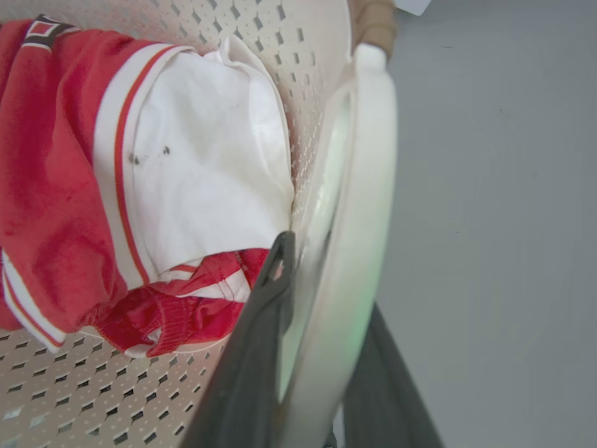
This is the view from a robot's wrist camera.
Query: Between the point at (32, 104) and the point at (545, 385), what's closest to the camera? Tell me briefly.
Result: Should be the point at (32, 104).
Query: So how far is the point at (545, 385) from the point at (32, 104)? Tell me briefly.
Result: My estimate is 23.2 inches.
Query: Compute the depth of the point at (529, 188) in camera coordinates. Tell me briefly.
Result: The point at (529, 188) sits about 17.1 inches away.
